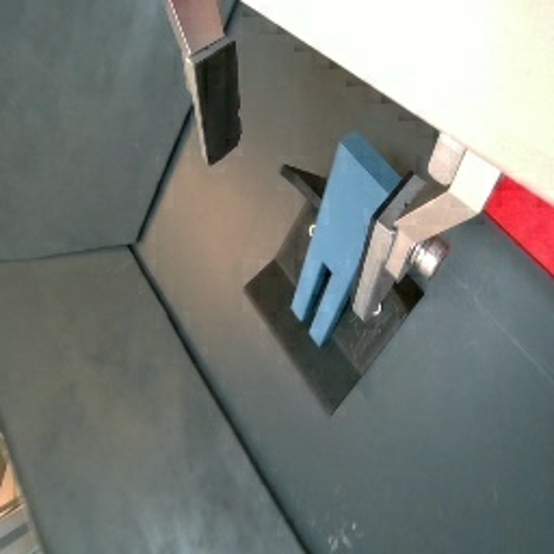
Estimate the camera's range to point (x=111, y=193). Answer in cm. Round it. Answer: I'd estimate 43 centimetres.
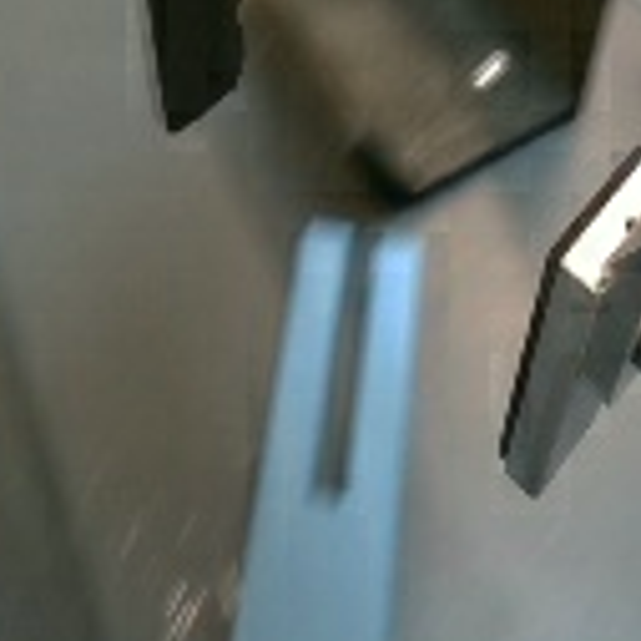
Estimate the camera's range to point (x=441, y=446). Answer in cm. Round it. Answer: I'd estimate 24 centimetres.
